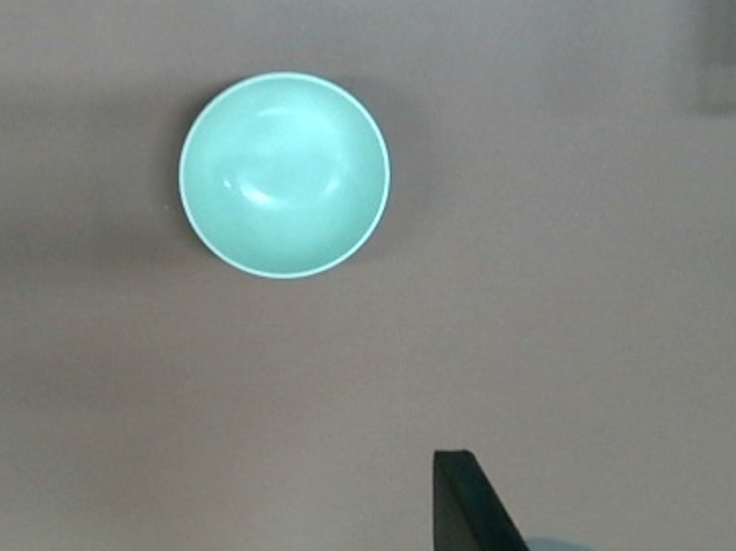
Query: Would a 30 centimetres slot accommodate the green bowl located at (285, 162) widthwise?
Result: yes
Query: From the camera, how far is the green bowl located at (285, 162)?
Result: Maybe 53.2 centimetres.
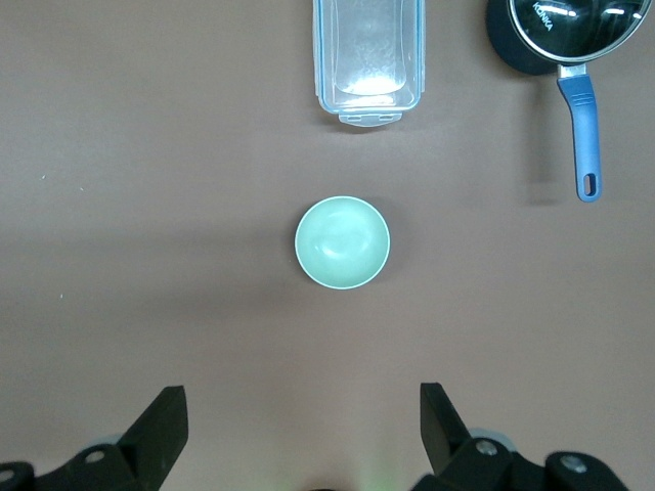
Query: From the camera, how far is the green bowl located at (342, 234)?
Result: Maybe 60.5 centimetres.
